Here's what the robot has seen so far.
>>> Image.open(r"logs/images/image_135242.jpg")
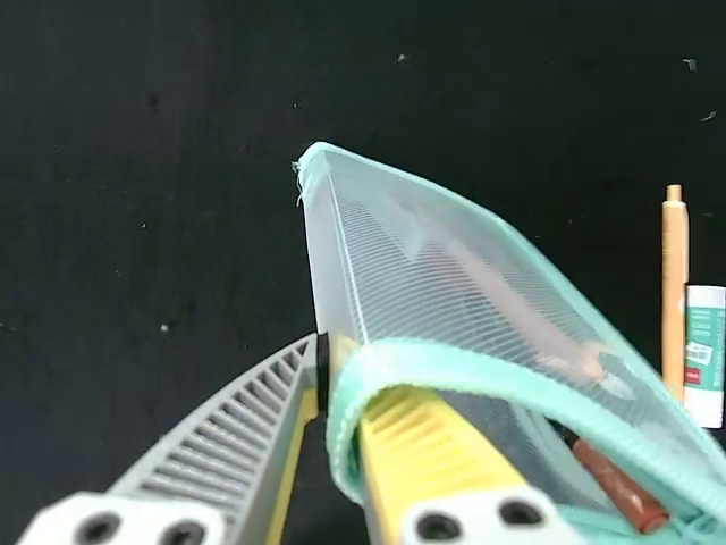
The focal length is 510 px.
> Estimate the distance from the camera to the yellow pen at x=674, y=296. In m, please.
about 0.303 m
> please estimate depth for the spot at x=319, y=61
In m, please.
about 0.305 m
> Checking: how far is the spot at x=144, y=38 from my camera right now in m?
about 0.299 m
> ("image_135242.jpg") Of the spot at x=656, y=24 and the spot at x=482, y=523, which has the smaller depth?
the spot at x=482, y=523
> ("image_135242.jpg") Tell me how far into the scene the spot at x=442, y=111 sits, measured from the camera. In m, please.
about 0.310 m
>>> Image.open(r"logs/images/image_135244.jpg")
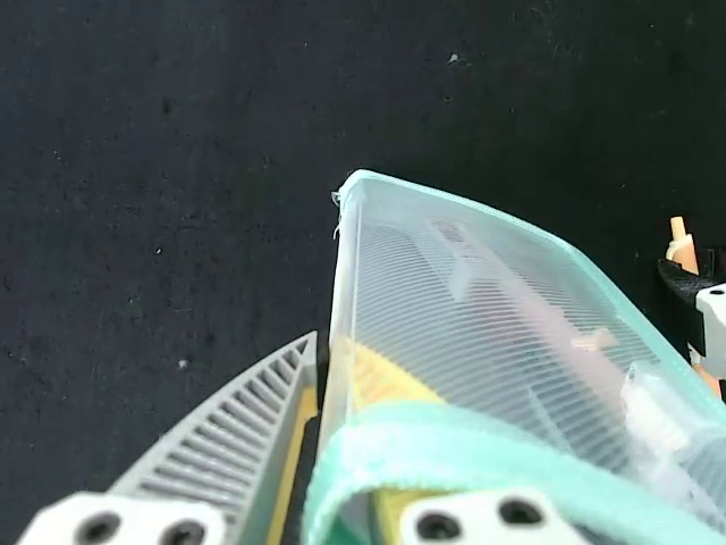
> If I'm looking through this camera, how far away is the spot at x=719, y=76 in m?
about 0.221 m
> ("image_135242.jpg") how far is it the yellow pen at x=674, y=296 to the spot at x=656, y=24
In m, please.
about 0.171 m
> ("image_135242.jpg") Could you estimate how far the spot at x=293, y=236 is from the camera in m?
about 0.298 m
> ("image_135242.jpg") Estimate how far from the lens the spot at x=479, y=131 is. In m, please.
about 0.311 m
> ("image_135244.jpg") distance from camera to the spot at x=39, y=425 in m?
about 0.229 m
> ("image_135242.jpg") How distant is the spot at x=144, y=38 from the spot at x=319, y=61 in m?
about 0.101 m
